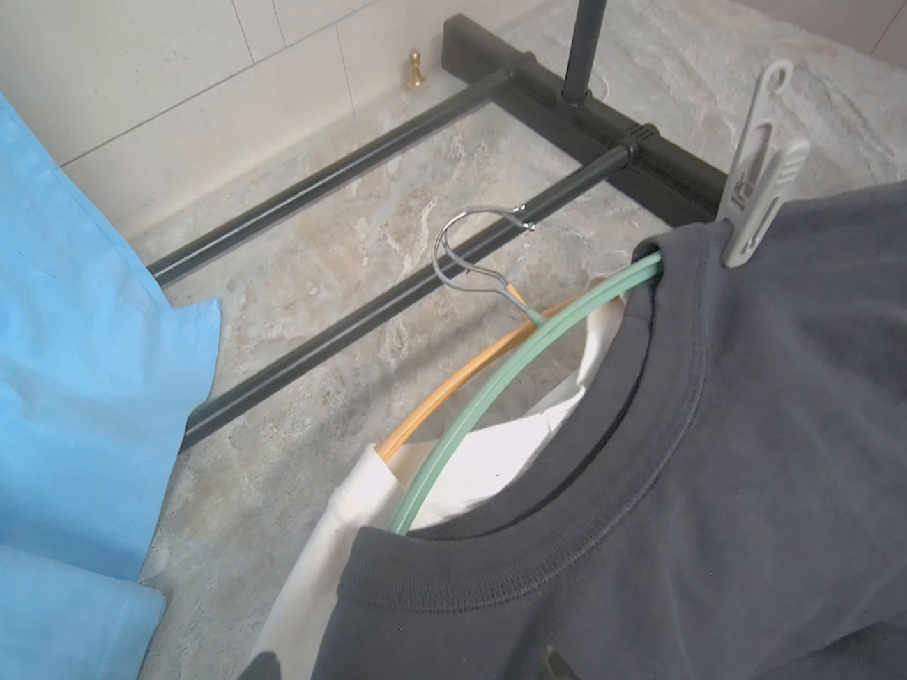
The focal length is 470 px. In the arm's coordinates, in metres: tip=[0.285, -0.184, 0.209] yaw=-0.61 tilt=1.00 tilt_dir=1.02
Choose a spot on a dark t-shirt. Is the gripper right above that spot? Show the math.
Dark t-shirt: at (774, 503)
Where the gripper would land: (431, 674)
Offset right in the picture ≈ 0.123 m
Offset up in the picture ≈ 0.048 m
Picture right, in the arm's axes = (cos(yaw), sin(yaw)) = (cos(-0.61), sin(-0.61)) = (0.820, -0.573)
Picture up, in the arm's axes = (-sin(yaw), cos(yaw)) = (0.573, 0.820)
Move = offset right × picture right + offset up × picture up = 0.123 × (0.820, -0.573) + 0.048 × (0.573, 0.820) = (0.128, -0.031) m
Goal = tip + move = (0.285, -0.184) + (0.128, -0.031) = (0.413, -0.215) m
Length of the move = √(0.128² + (-0.031)²) = 0.132 m
Lined up (within 0.02 m)? 0.132 ≥ 0.02, so no
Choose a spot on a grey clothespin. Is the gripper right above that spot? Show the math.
Grey clothespin: at (761, 171)
Where the gripper would land: (431, 674)
Offset right in the picture ≈ 0.146 m
Offset up in the picture ≈ 0.172 m
Picture right, in the arm's axes = (cos(yaw), sin(yaw)) = (cos(-0.61), sin(-0.61)) = (0.820, -0.573)
Picture up, in the arm's axes = (-sin(yaw), cos(yaw)) = (0.573, 0.820)
Move = offset right × picture right + offset up × picture up = 0.146 × (0.820, -0.573) + 0.172 × (0.573, 0.820) = (0.218, 0.057) m
Goal = tip + move = (0.285, -0.184) + (0.218, 0.057) = (0.503, -0.127) m
Length of the move = √(0.218² + 0.057²) = 0.225 m
Lined up (within 0.02 m)? 0.225 ≥ 0.02, so no
